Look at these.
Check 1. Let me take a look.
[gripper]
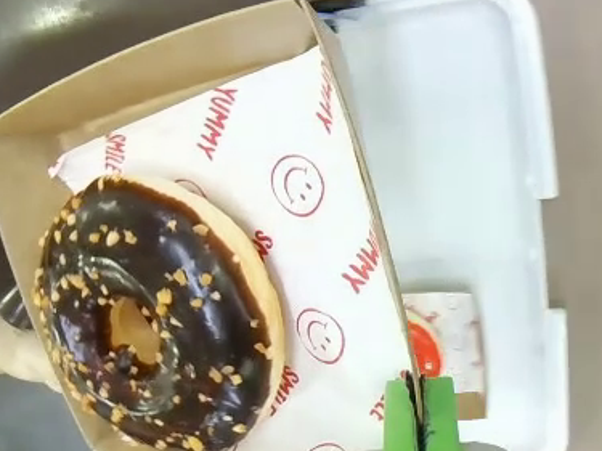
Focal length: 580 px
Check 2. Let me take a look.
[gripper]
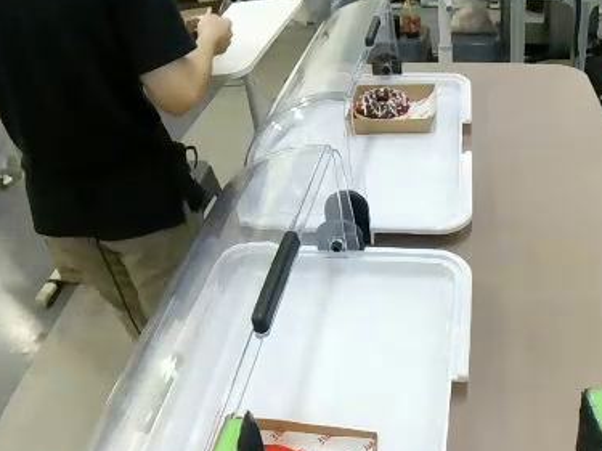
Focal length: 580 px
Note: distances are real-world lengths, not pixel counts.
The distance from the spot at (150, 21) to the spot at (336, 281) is 43.5cm.
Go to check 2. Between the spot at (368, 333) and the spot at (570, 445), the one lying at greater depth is the spot at (368, 333).
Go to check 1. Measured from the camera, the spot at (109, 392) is 17.7cm away.
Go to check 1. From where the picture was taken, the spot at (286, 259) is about 17.1cm away.
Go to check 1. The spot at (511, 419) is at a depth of 51.1cm.
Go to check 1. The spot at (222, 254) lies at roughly 15.8cm from the camera.
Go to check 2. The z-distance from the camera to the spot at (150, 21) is 75.5cm.
